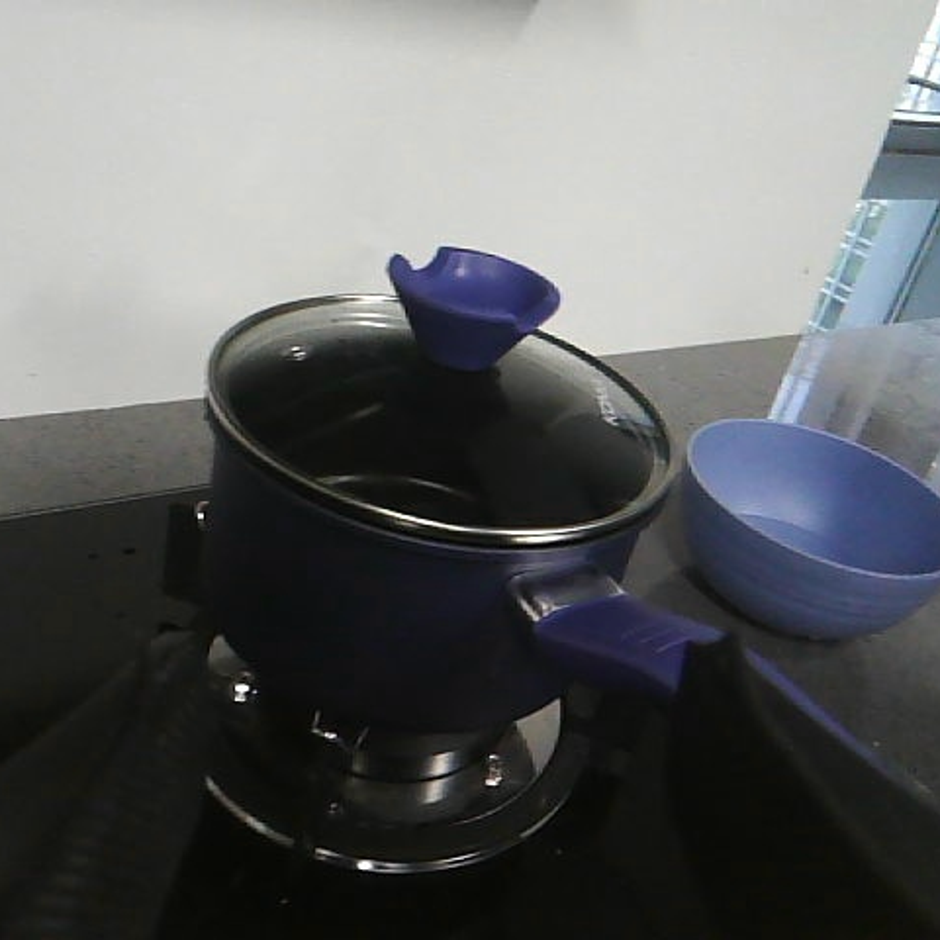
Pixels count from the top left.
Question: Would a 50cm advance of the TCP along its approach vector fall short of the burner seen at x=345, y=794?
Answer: No

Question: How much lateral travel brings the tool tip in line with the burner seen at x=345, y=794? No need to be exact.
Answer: Left 3cm

